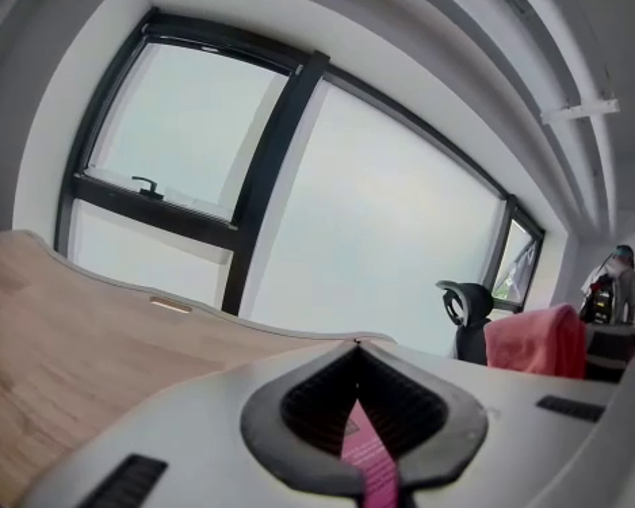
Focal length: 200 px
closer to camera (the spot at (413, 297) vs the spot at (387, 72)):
the spot at (387, 72)
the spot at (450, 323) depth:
1266 mm
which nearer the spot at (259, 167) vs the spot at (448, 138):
the spot at (259, 167)
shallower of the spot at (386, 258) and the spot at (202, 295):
the spot at (202, 295)
